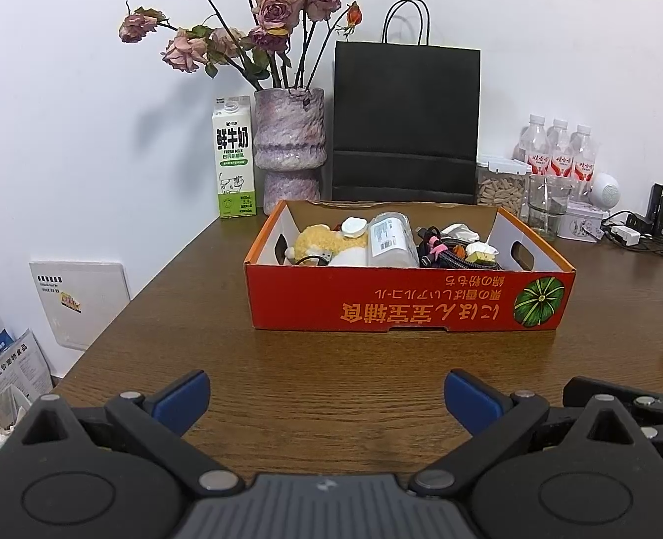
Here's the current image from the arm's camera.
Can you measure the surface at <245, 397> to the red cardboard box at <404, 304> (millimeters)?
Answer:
around 165 mm
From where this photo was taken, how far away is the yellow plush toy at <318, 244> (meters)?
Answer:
around 0.437 m
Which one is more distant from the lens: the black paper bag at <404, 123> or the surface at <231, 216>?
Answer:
the surface at <231, 216>
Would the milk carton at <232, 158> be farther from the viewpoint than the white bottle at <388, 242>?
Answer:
yes
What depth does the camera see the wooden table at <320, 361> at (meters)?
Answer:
around 0.318 m
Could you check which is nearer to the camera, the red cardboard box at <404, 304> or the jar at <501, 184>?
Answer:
the red cardboard box
